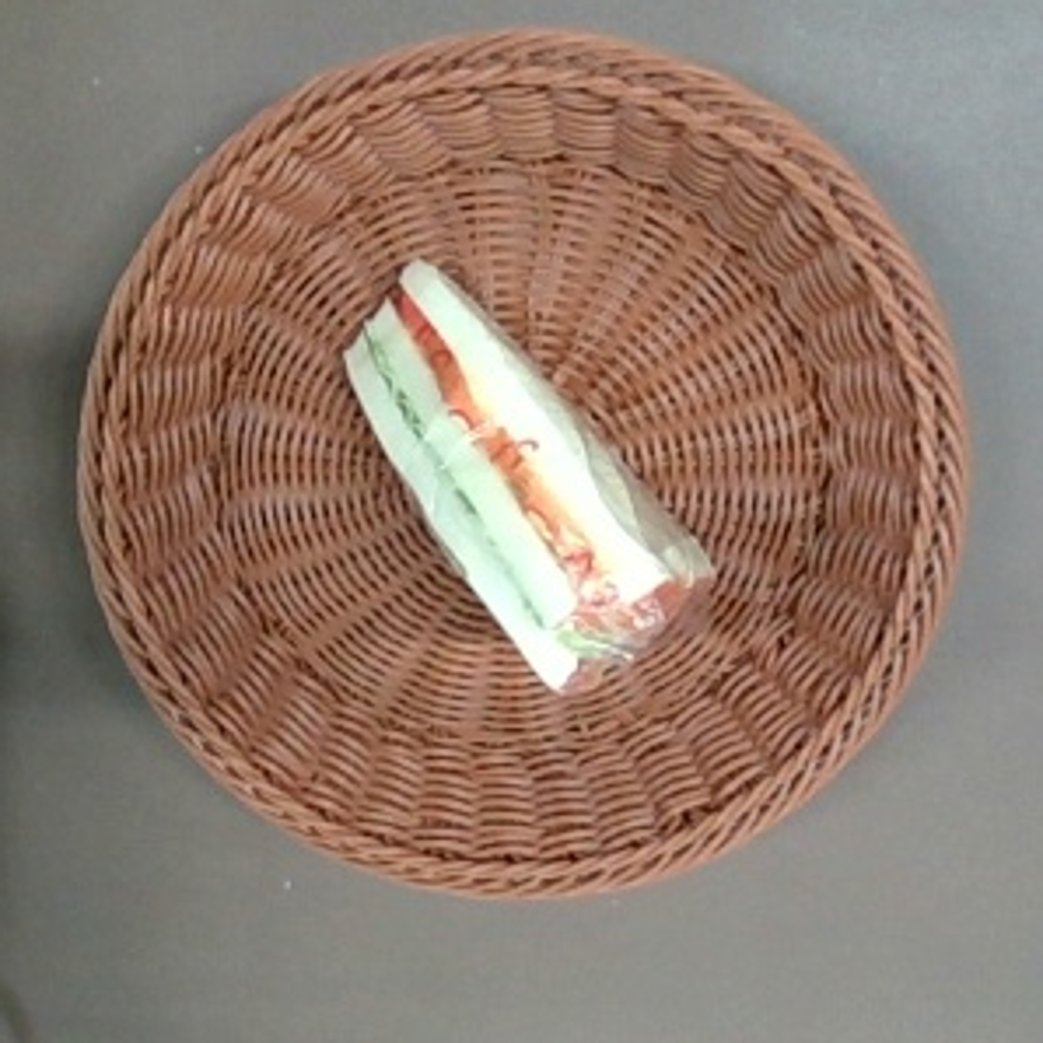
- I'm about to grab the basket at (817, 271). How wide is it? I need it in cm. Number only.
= 29.0
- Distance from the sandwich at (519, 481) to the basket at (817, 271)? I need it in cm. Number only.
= 12.6
